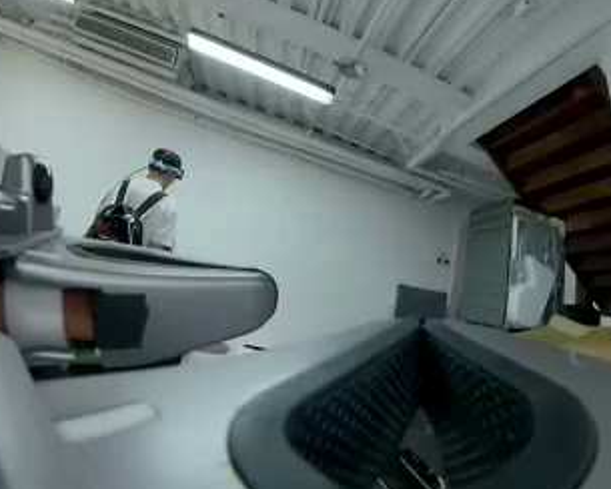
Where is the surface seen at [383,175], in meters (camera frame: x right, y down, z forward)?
(0.808, -0.728, 3.115)

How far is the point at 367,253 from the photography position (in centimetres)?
345.3

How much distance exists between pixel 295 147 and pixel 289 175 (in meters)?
0.328

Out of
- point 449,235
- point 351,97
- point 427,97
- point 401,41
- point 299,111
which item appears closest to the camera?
point 401,41

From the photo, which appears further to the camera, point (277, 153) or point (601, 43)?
point (277, 153)

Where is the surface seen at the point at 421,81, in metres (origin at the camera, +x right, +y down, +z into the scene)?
(0.798, -1.202, 1.897)

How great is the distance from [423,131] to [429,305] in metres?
1.929

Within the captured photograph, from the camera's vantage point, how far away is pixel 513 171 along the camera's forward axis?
2.191 metres

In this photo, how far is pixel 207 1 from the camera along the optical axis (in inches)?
70.27

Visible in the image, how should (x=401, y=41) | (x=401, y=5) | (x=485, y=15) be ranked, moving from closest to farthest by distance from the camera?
(x=485, y=15) < (x=401, y=5) < (x=401, y=41)

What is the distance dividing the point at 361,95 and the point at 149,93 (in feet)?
7.778

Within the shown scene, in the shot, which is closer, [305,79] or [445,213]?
[305,79]

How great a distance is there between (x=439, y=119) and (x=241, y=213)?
2230 mm

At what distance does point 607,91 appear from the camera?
1.081m

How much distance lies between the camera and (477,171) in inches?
114.30

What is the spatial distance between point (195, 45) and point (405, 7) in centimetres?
152.0

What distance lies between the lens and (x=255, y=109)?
3453mm

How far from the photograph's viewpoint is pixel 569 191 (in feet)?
6.150

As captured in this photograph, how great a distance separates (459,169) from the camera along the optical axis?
291.7 cm

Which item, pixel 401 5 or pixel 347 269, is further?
pixel 347 269

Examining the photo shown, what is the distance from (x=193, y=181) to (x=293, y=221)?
3.719 feet

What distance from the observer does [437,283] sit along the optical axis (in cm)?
353.6

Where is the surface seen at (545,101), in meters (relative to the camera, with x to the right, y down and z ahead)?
(1.679, -1.000, 1.526)
